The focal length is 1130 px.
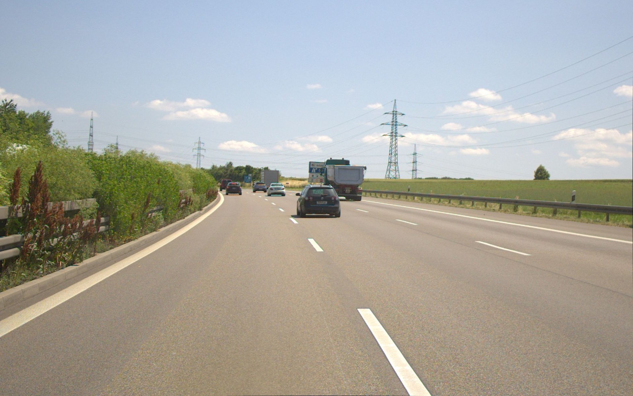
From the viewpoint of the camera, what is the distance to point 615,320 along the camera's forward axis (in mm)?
12362

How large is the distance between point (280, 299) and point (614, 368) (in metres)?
6.20

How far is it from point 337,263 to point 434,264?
6.06 ft

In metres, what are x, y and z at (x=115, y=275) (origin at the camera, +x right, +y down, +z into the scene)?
(-3.23, 1.31, 18.33)

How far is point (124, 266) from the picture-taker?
20008mm

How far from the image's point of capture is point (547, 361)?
379 inches

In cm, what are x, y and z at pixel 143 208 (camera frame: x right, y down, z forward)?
(-415, 33, 2740)

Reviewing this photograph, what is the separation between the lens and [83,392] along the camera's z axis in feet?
27.0

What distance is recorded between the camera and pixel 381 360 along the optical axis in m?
9.65

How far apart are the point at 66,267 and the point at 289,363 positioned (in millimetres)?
9398

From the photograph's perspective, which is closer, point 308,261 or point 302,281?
point 302,281

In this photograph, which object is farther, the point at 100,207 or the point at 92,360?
the point at 100,207

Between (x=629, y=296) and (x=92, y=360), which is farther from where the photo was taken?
(x=629, y=296)

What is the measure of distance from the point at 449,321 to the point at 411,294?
302 centimetres

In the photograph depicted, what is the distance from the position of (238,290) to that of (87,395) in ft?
25.1

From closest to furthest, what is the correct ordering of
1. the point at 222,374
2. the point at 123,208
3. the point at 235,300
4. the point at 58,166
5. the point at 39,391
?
1. the point at 39,391
2. the point at 222,374
3. the point at 235,300
4. the point at 58,166
5. the point at 123,208

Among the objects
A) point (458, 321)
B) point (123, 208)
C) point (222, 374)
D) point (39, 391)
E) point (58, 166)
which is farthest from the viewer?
point (123, 208)

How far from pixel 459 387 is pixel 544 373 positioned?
3.20ft

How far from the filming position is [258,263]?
69.8ft

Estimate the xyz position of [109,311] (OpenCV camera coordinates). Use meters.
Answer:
(-2.40, 1.37, 13.25)

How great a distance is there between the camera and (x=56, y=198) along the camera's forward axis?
18.7 m

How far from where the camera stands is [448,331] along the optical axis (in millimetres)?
11519

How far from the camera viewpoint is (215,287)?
1629 centimetres
